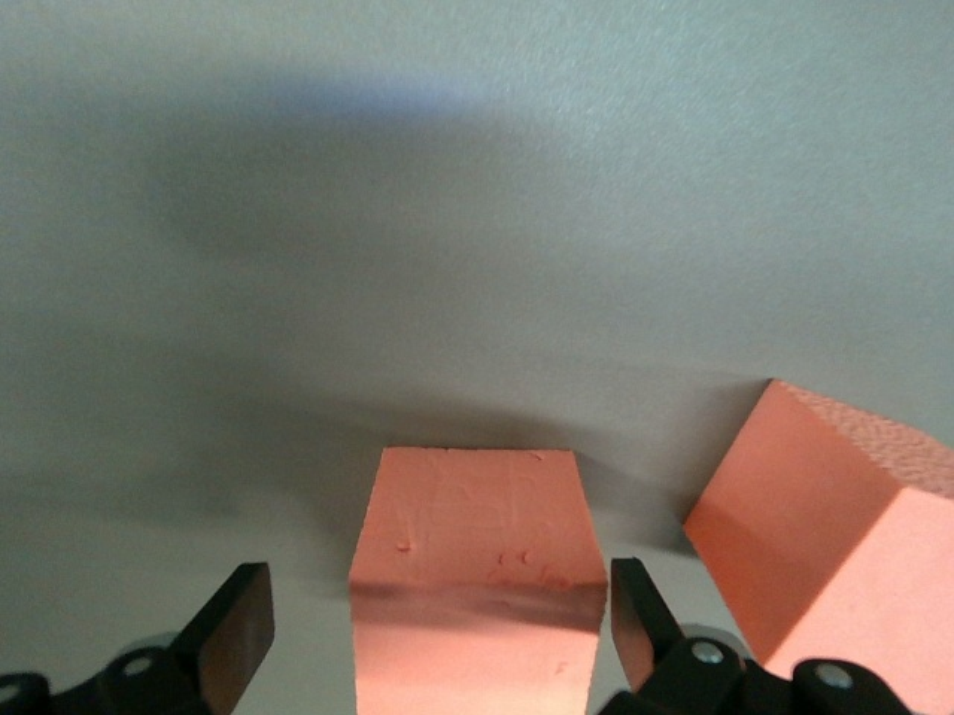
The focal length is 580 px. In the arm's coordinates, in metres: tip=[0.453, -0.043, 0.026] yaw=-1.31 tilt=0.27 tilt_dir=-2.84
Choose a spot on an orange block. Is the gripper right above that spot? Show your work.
Orange block: pixel (473, 574)
Going straight down, the gripper lands at: (441, 569)
Gap right in the image: about 0.009 m
Gap up in the image: about 0.017 m
Image right, in the arm's axes = (cos(yaw), sin(yaw)) = (cos(-1.31), sin(-1.31)) = (0.258, -0.966)
Image up, in the arm's axes = (-sin(yaw), cos(yaw)) = (0.966, 0.258)
Move = gap right * image right + gap up * image up = 0.009 * (0.258, -0.966) + 0.017 * (0.966, 0.258) = (0.019, -0.004) m
Goal = tip + move = (0.453, -0.043) + (0.019, -0.004) = (0.472, -0.047) m
Length of the move = sqrt(0.019^2 + (-0.004)^2) = 0.019 m
Lined up (within 0.02 m)? 0.019 < 0.02, so yes
